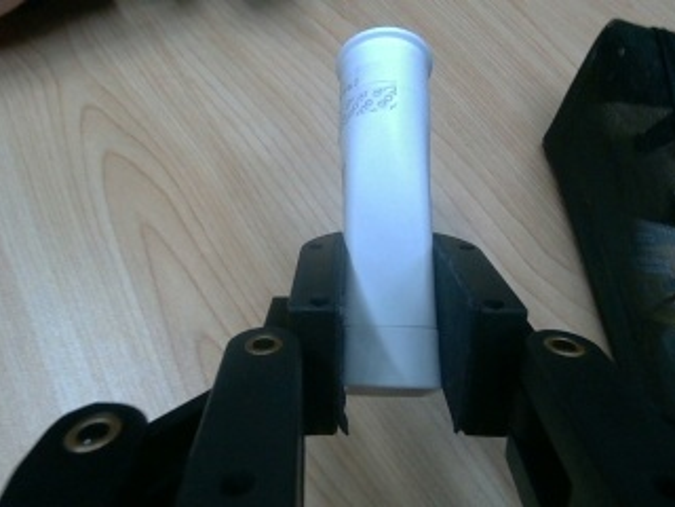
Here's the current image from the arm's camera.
[request] Guess how far the tube at (384, 199) is from the lens. In millimetres, please. Reply in plain English.
[reply] About 104 mm from the camera.
[request] Guess how far the spot at pixel (452, 45) is from the lens. In millimetres, please. Reply in plain English.
[reply] About 229 mm from the camera.
[request] Guess how far the spot at pixel (47, 224) is from the lens. In millimetres, please. Reply in plain English.
[reply] About 171 mm from the camera.
